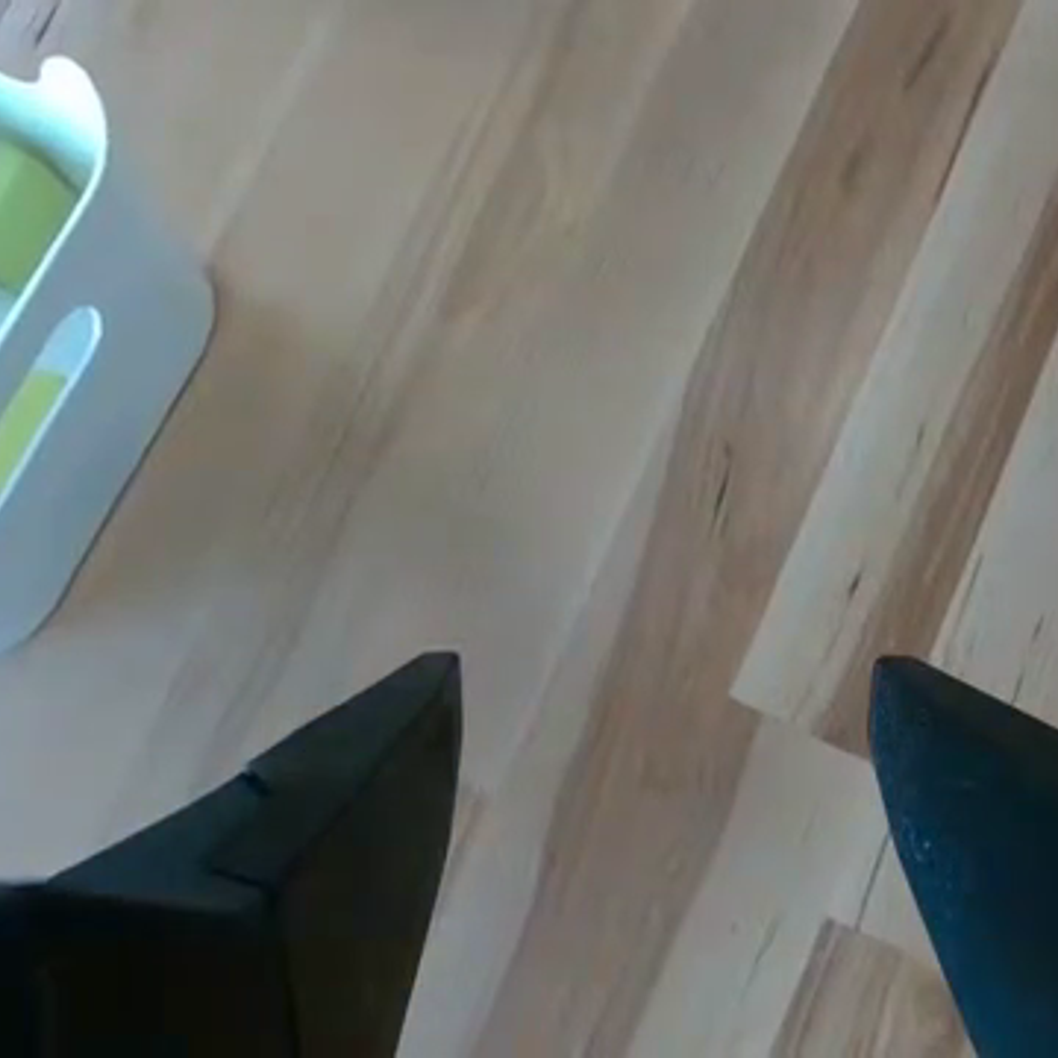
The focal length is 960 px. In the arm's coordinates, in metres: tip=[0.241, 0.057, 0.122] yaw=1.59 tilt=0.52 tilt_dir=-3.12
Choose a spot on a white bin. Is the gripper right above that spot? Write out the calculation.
White bin: pixel (89, 412)
Where the gripper would land: (634, 704)
Error right in the picture: about -0.127 m
Error up in the picture: about 0.065 m
Picture right, in the arm's axes = (cos(yaw), sin(yaw)) = (cos(1.59), sin(1.59)) = (-0.019, 1.000)
Picture up, in the arm's axes = (-sin(yaw), cos(yaw)) = (-1.000, -0.019)
Move = error right * picture right + error up * picture up = -0.127 * (-0.019, 1.000) + 0.065 * (-1.000, -0.019) = (-0.063, -0.128) m
Target = tip + move = (0.241, 0.057) + (-0.063, -0.128) = (0.178, -0.071) m
Length of the move = sqrt((-0.063)^2 + (-0.128)^2) = 0.143 m
Lined up (within 0.02 m)? 0.143 >= 0.02, so no
